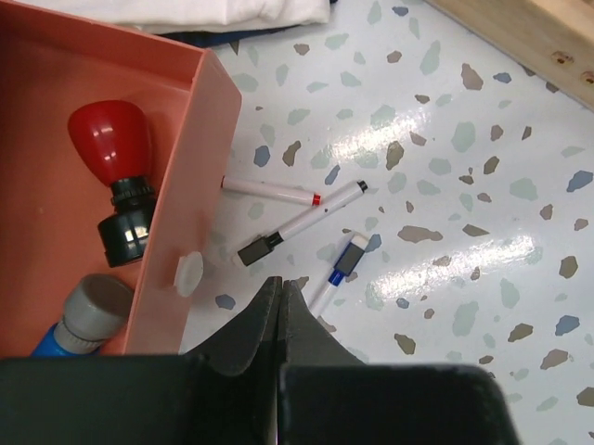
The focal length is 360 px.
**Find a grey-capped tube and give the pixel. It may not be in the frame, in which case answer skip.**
(x=88, y=311)

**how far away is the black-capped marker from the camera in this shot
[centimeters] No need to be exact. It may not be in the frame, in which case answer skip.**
26 cm.

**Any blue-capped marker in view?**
Yes.

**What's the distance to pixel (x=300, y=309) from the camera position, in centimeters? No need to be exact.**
10 cm.

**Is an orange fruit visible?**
No.

